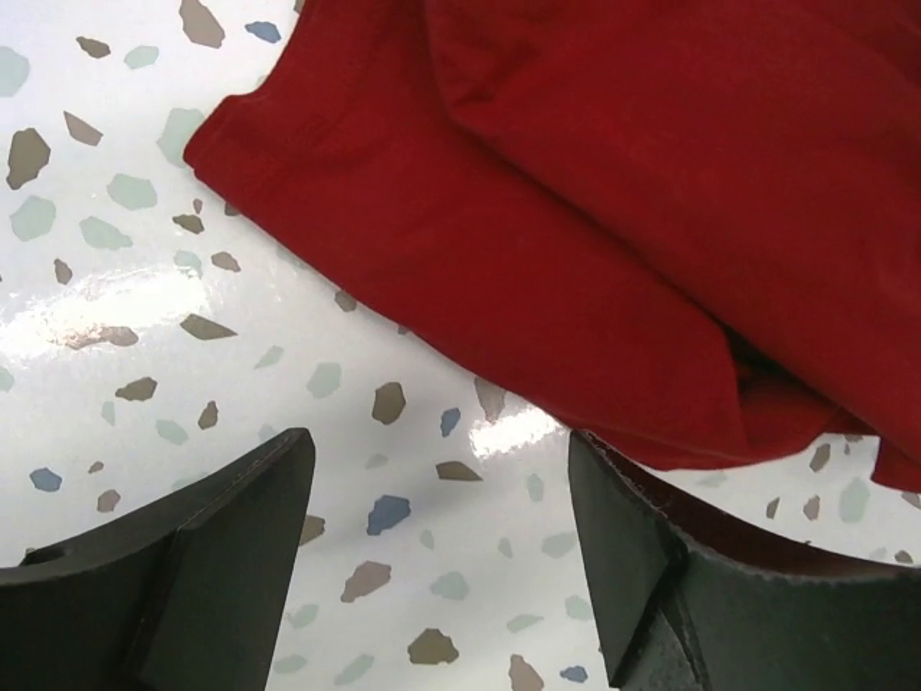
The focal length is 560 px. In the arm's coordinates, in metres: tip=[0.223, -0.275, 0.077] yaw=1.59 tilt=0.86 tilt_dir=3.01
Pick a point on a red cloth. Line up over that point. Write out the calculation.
Red cloth: at (343, 157)
Going straight down, the gripper lands at: (415, 415)
Offset right in the image ≈ -0.027 m
Offset up in the image ≈ 0.092 m
Image right, in the arm's axes = (cos(yaw), sin(yaw)) = (cos(1.59), sin(1.59)) = (-0.019, 1.000)
Image up, in the arm's axes = (-sin(yaw), cos(yaw)) = (-1.000, -0.019)
Move = offset right × image right + offset up × image up = -0.027 × (-0.019, 1.000) + 0.092 × (-1.000, -0.019) = (-0.091, -0.029) m
New position = tip + move = (0.223, -0.275) + (-0.091, -0.029) = (0.132, -0.304) m
Distance to move = √((-0.091)² + (-0.029)²) = 0.096 m
Already lined up (within 0.02 m)? 0.096 ≥ 0.02, so no
